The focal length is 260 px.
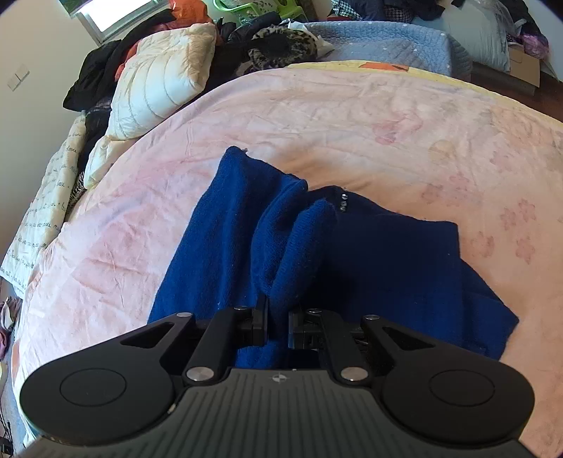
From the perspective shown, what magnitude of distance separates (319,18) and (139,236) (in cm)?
222.4

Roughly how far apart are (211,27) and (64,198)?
0.631 meters

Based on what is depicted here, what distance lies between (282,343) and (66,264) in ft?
1.829

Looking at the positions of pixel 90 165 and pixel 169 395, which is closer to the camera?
pixel 169 395

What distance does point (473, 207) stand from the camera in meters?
0.183

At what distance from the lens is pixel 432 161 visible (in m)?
0.219

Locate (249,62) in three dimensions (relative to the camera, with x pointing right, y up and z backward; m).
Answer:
(-0.067, 0.401, -0.507)

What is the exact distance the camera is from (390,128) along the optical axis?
0.258m

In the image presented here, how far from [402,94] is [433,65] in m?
0.237

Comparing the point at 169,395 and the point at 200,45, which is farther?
the point at 200,45

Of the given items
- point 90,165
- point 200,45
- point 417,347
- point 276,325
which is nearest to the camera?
point 417,347

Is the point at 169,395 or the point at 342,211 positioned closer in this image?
the point at 169,395

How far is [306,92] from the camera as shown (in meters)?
0.351

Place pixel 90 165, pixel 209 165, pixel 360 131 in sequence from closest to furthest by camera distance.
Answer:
1. pixel 360 131
2. pixel 209 165
3. pixel 90 165

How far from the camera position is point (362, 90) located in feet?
1.022

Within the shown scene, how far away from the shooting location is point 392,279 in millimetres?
171

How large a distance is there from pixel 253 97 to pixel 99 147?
0.428 metres

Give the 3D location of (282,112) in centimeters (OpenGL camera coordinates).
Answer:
(0.6, 17.2, -33.8)

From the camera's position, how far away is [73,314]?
30.4cm

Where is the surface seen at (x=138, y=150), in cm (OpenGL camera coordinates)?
(-30.5, 18.8, -49.1)

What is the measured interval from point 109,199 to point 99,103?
48.6cm

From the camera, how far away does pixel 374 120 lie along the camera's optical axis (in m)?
0.273

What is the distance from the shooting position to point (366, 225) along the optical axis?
0.649 feet
